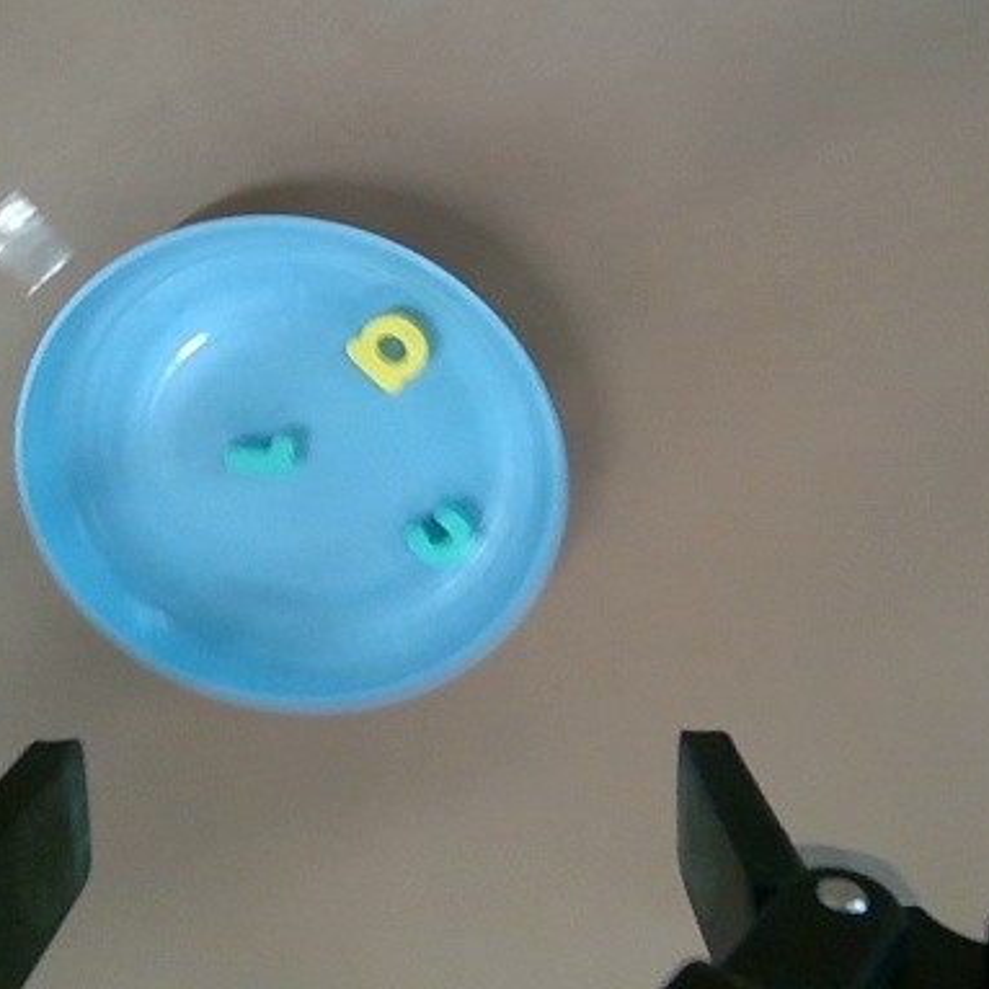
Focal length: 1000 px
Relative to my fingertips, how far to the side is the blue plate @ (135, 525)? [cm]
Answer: Best guess: 11.1 centimeters left.
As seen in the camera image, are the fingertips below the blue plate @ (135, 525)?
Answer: Yes.
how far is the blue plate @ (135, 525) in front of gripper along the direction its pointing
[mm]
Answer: About 218 millimeters, forward only.
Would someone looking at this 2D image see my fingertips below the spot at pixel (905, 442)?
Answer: Yes.
